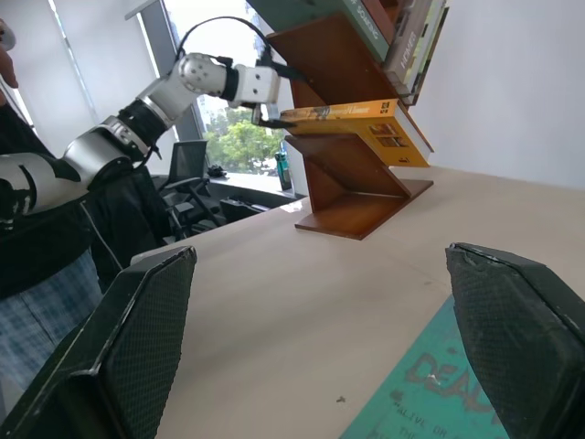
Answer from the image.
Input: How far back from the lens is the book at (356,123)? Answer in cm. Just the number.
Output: 53.2
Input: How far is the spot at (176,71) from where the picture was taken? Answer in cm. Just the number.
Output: 49.8
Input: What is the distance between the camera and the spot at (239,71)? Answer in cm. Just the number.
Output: 51.9
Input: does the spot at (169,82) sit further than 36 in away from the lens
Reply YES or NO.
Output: NO
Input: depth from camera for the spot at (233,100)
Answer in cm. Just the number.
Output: 53.2
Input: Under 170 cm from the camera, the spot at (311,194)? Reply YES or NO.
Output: YES
